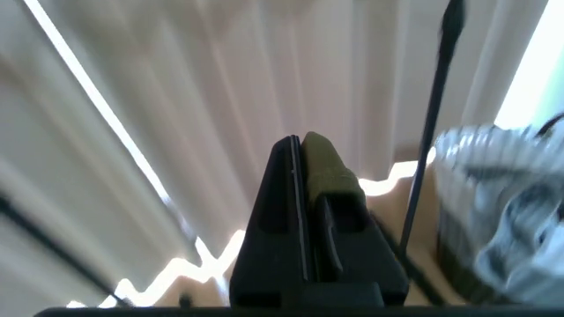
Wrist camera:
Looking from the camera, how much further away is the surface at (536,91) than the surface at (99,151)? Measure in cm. 38.7
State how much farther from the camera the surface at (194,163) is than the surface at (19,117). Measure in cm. 23.9
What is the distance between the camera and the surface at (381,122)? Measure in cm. 97.8
